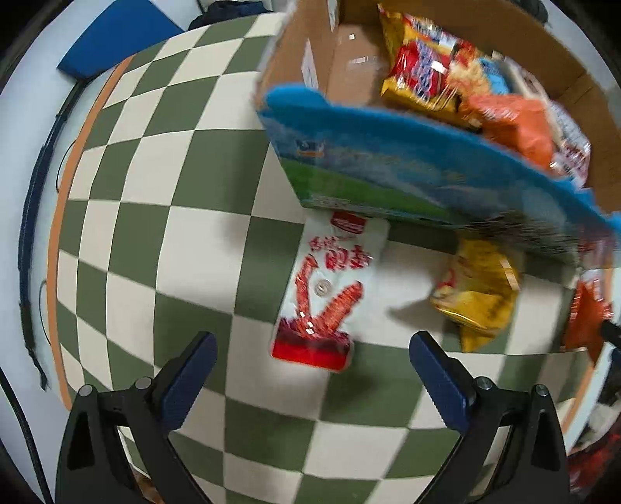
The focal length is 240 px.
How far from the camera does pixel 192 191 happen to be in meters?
0.18

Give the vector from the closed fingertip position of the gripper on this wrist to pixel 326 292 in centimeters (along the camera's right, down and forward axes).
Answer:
(1.1, -1.3, 4.2)

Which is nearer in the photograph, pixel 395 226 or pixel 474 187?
pixel 474 187

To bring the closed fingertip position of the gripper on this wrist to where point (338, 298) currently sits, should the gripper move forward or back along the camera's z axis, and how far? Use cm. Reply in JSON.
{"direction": "forward", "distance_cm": 4.1}

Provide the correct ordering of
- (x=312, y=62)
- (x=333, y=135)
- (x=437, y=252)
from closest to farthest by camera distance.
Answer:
(x=333, y=135) < (x=312, y=62) < (x=437, y=252)

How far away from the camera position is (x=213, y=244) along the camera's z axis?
0.589 ft

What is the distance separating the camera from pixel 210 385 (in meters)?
0.19

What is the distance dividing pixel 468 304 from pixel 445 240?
0.05m

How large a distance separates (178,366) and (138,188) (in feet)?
0.67

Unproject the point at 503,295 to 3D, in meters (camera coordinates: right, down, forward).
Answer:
(0.130, 0.022, 0.122)

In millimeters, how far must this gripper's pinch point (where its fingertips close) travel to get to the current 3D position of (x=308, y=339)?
49

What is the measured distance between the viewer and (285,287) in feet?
0.57

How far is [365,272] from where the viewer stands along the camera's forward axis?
0.556 ft

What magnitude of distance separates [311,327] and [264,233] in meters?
0.08

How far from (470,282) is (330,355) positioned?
11.6cm

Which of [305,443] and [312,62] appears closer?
[312,62]

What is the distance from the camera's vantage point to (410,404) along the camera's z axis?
170mm

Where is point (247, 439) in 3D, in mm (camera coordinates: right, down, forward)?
(-66, 178, 185)

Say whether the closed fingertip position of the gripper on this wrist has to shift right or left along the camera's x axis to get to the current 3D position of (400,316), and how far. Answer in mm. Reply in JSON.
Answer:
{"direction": "right", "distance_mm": 67}

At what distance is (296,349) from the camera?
0.574ft

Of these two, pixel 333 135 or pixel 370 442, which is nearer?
pixel 333 135

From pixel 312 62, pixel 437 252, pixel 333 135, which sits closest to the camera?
pixel 333 135

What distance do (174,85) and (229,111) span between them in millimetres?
106

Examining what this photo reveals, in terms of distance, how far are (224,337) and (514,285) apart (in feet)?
0.73

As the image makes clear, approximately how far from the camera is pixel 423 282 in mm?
166

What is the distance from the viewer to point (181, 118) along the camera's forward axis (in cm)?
18.0

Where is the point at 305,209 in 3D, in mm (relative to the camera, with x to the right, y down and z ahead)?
(-5, -40, 171)
